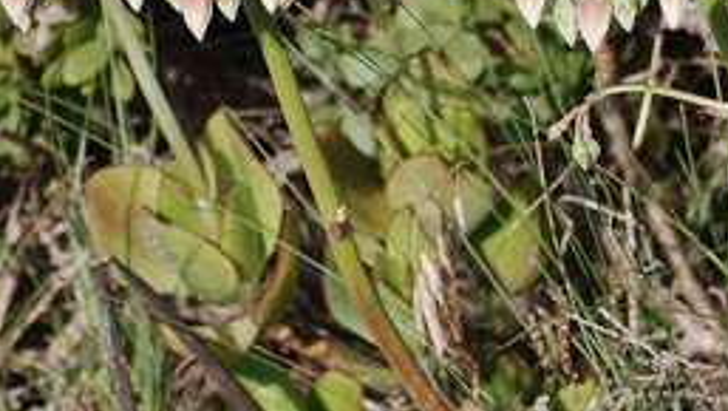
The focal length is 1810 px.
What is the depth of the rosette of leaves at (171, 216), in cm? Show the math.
Edges: (125, 162), (249, 348)
Real size ≈ 26.9 cm
Apparent size = √((249 − 125)² + (348 − 162)²) = 224 px
Depth = focal length × real size / apparent size = 1810 × 26.9 / 224 = 217.4 cm
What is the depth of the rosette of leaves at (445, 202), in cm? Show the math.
Edges: (389, 85), (525, 299)
Real size ≈ 32.3 cm
Apparent size = √((525 − 389)² + (299 − 85)²) = 254 px
Depth = focal length × real size / apparent size = 1810 × 32.3 / 254 = 230.2 cm
